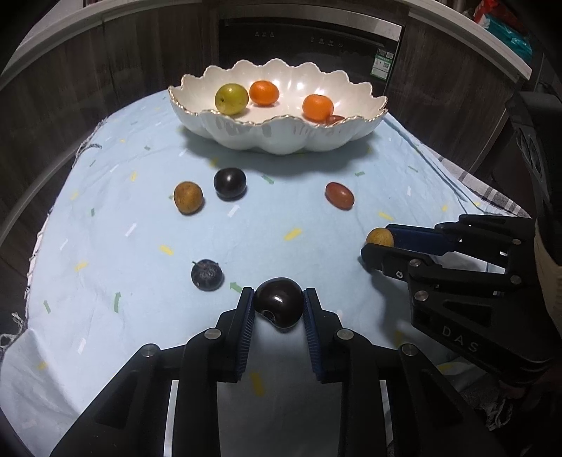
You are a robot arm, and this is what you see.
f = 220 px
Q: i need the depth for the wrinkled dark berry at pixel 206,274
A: 13 centimetres or so.
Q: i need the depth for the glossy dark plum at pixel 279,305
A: 11 centimetres or so.
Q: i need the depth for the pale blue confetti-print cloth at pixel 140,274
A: 14 centimetres or so.
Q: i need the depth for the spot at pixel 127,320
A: 12 centimetres or so.
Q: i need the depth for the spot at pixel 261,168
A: 21 centimetres or so.
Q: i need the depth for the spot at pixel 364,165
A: 23 centimetres or so.
